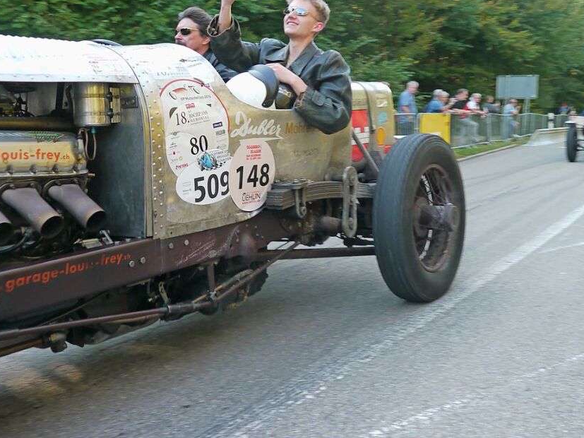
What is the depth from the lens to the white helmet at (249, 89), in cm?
390.6
